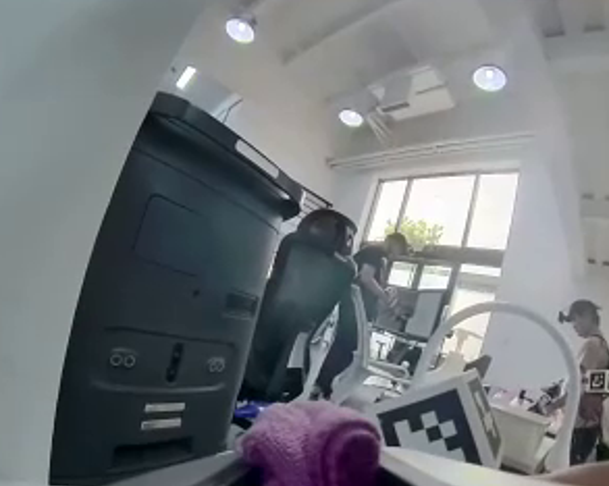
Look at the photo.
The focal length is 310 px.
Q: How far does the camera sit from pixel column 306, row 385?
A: Close to 1.299 m.
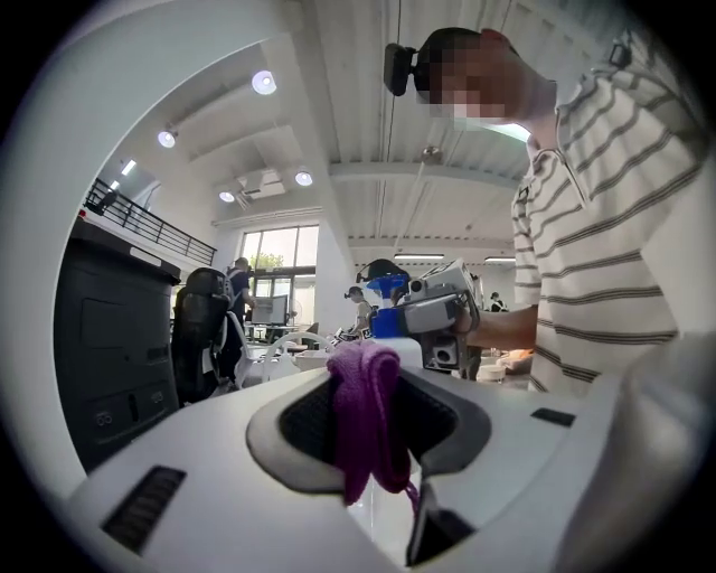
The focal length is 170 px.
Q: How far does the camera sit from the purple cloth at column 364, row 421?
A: Close to 0.069 m.
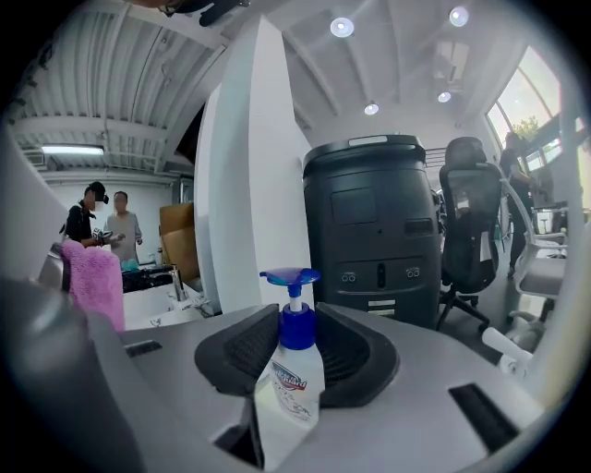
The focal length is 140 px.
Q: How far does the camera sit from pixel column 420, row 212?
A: Close to 0.388 m.
